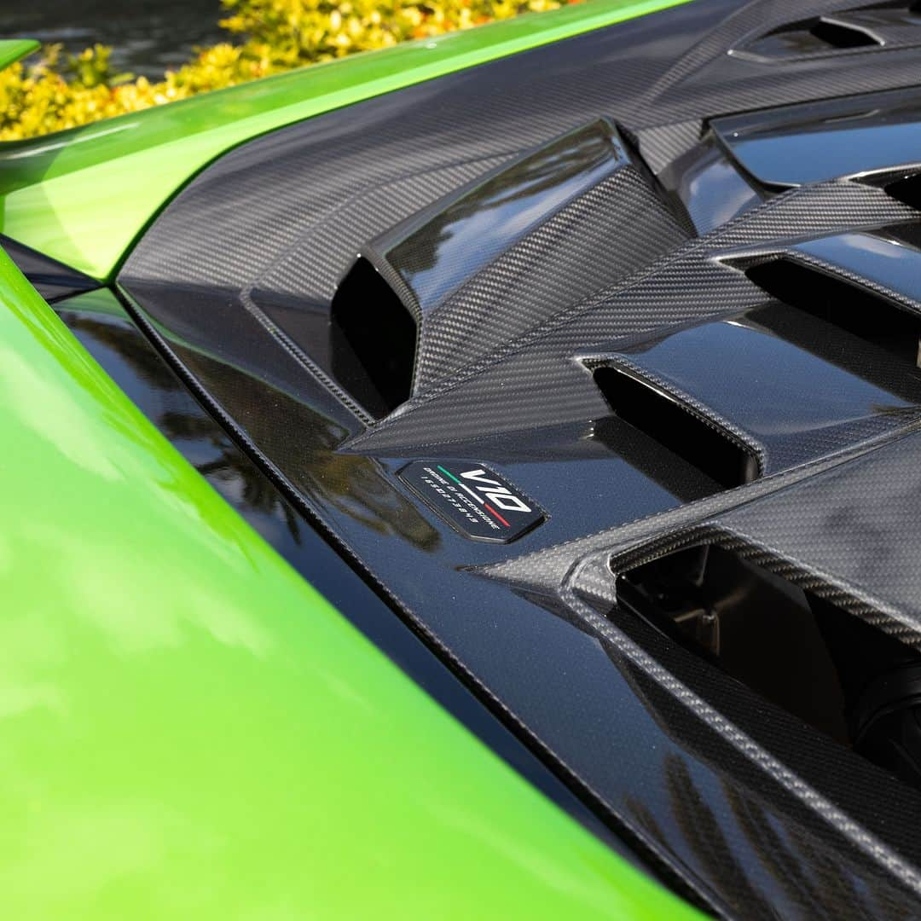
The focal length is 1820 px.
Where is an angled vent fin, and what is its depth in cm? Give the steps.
Position in the image: (677, 428)
Edges: (594, 371), (755, 478)
Size in the image = √((755 - 594)² + (478 - 371)²) = 193 px
Actual size ≈ 10.2 cm
Distance from the camera = focal length × actual size / size in the image = 1820 × 10.2 / 193 = 96.2 cm
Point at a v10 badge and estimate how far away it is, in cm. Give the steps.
Position in the image: (473, 499)
Edges: (402, 470), (536, 525)
Size in the image = √((536 - 402)² + (525 - 470)²) = 145 px
Actual size ≈ 7.4 cm
Distance from the camera = focal length × actual size / size in the image = 1820 × 7.4 / 145 = 92.9 cm
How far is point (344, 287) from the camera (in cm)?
118.7
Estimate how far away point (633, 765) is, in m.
0.785
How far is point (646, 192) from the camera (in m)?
1.162
